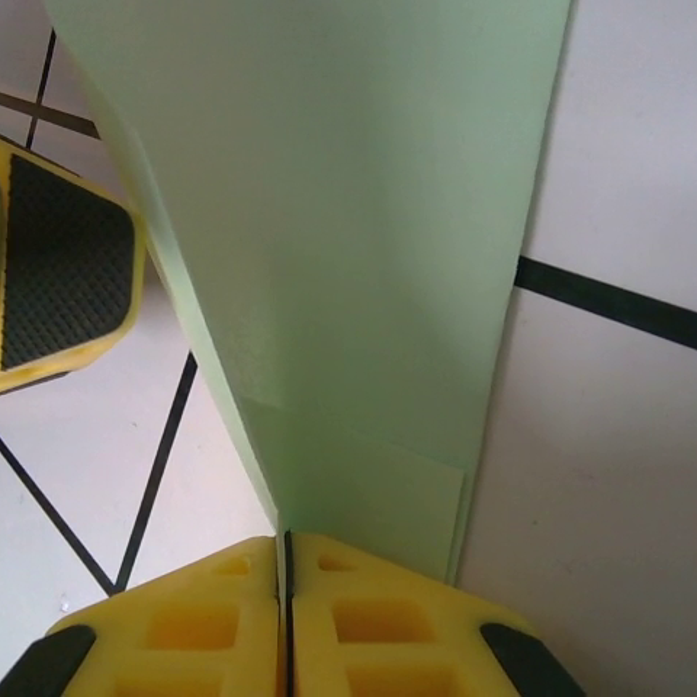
Operator: The green paper at 327,159: how do the jaws need to move on all three axes to get there?
A) right by 0.7 centimeters, then down by 5.9 centimeters, then forward by 3.4 centimeters B) right by 0.7 centimeters, then up by 5.9 centimeters, then forward by 3.4 centimeters
Robot: B)
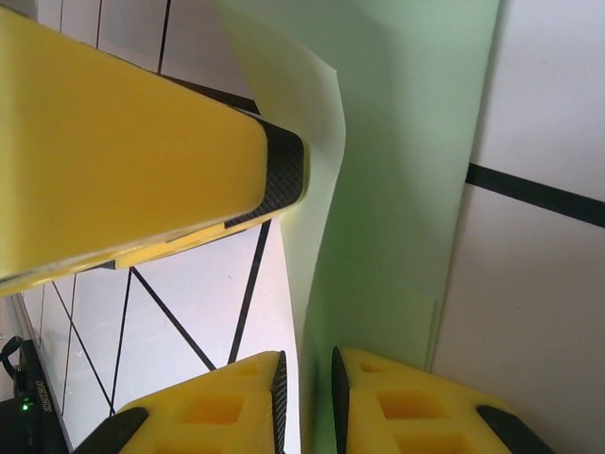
Operator: The paper at 408,59: how do the jaws need to move on all three axes to get there?
A) left by 2.2 centimeters, then down by 7.0 centimeters, then forward by 2.3 centimeters B) right by 2.2 centimeters, then down by 7.0 centimeters, then forward by 2.3 centimeters C) right by 2.2 centimeters, then up by 7.0 centimeters, then forward by 2.3 centimeters D) left by 2.2 centimeters, then up by 7.0 centimeters, then forward by 2.3 centimeters
Robot: C)
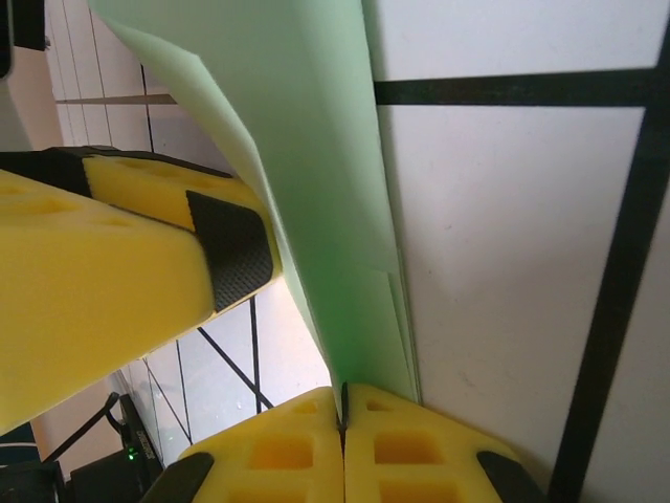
Operator: The green paper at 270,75: how do the jaws need to move on all three axes to get there?
A) left by 1.3 centimeters, then up by 6.8 centimeters, then forward by 1.0 centimeters B) left by 1.3 centimeters, then down by 6.8 centimeters, then forward by 1.0 centimeters
Robot: A)
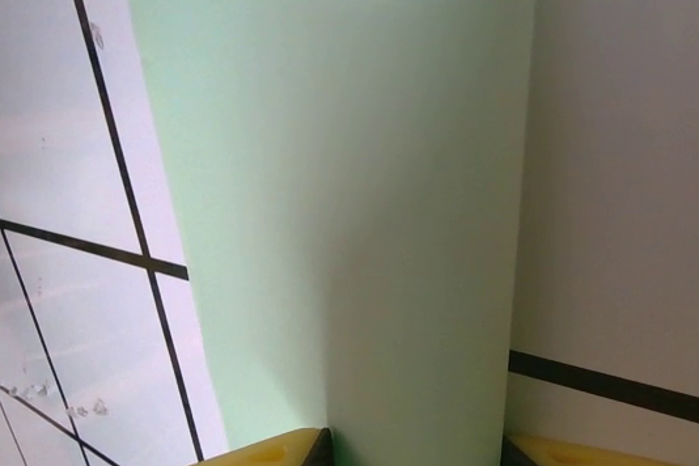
Operator: The paper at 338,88: how do the jaws need to move on all three axes to get there?
A) left by 1.2 centimeters, then up by 6.2 centimeters, then forward by 0.5 centimeters B) left by 1.2 centimeters, then down by 6.2 centimeters, then forward by 0.5 centimeters
Robot: A)
